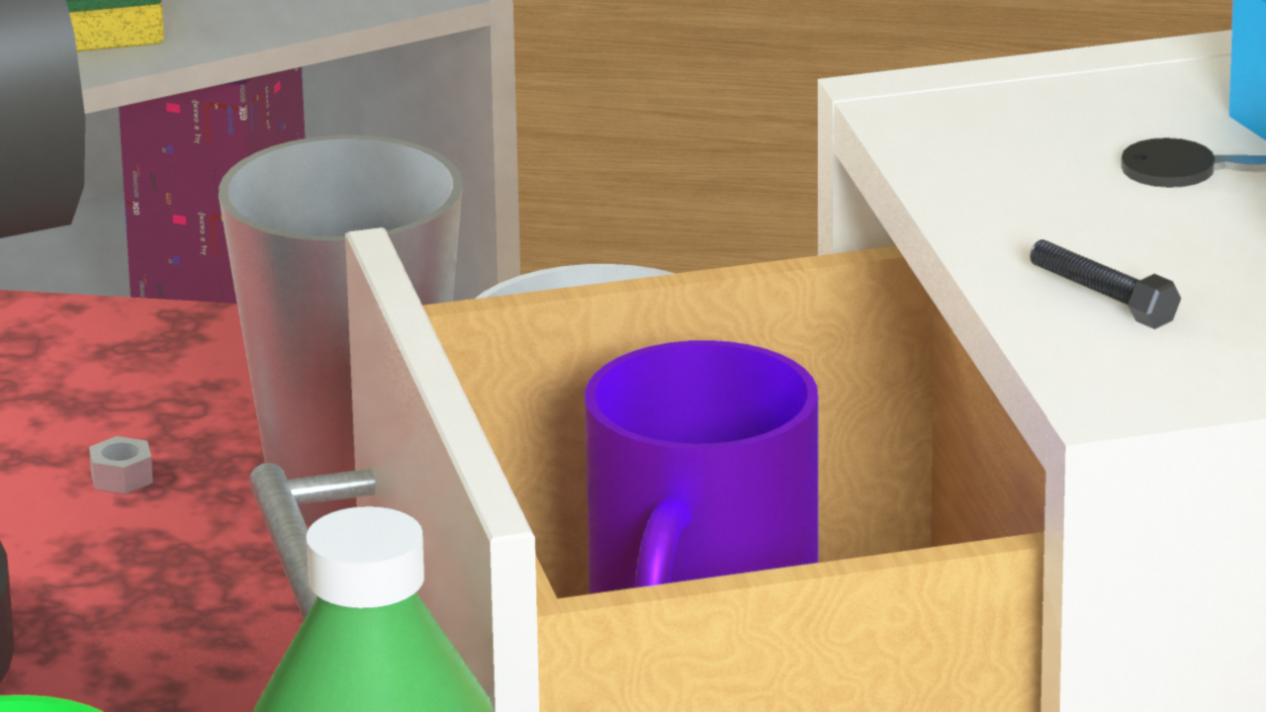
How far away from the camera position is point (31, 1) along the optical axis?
1.53 m

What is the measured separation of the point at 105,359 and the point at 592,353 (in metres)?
0.30

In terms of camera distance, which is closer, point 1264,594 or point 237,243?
point 1264,594

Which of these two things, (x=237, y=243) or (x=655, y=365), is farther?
(x=237, y=243)

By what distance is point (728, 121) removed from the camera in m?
3.99

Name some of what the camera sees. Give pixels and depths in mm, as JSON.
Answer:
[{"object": "bolt", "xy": [1139, 296], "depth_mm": 1571}, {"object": "key", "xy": [1180, 162], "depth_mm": 1661}]

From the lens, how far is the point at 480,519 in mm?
1524

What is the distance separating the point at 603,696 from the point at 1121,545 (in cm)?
14.6

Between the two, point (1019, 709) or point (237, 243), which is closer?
point (1019, 709)

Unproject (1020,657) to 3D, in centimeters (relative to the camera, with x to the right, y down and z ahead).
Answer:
(10.7, 8.3, 157.3)

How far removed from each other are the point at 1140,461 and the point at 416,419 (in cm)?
21.2

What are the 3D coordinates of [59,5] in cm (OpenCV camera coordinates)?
(-15.5, -9.5, 153.5)

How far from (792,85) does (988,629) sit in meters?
2.49

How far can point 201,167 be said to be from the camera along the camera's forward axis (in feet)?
10.01

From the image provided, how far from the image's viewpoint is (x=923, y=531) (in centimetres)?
176.4

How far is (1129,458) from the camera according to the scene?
152.0cm

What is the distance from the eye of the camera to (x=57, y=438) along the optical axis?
1.90m

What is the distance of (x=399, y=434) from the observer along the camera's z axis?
1632 millimetres
